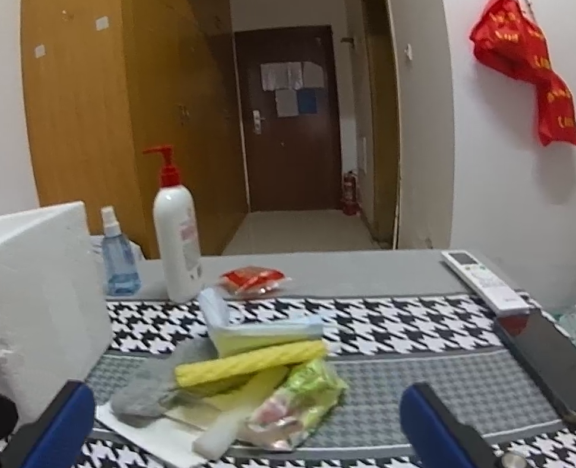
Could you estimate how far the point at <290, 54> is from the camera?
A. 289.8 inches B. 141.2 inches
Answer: B
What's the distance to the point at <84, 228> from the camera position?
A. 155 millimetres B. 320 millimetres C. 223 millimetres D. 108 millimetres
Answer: B
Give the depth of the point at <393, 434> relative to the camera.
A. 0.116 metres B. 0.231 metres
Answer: B
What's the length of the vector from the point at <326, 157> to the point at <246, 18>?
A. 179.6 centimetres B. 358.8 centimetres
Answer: A
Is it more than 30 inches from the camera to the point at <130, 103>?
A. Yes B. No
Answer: A
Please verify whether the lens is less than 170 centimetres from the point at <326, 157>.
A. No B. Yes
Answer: A
